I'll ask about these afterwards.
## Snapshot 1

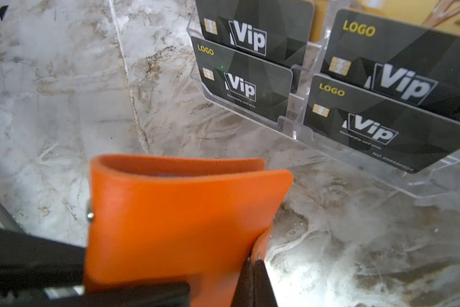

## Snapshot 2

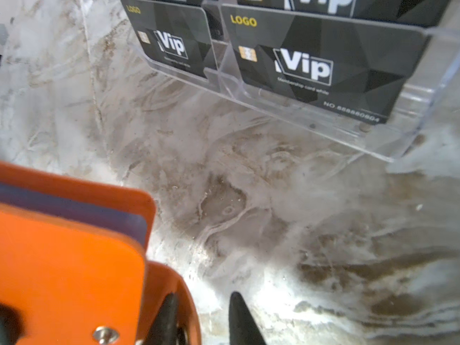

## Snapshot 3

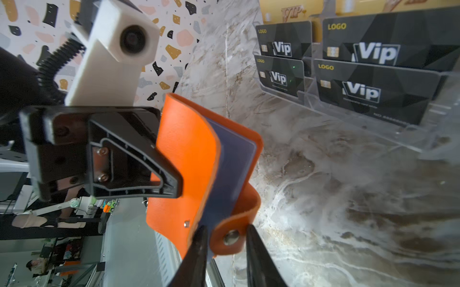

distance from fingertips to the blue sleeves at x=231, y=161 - 4.0 centimeters
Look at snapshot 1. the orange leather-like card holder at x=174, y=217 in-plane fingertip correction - Left by 2.5 centimeters; up by 4.5 centimeters
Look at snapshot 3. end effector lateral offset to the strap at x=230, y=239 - Right by 0.3 centimeters
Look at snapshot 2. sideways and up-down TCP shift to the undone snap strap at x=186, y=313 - Left by 0.6 centimeters; down by 0.7 centimeters
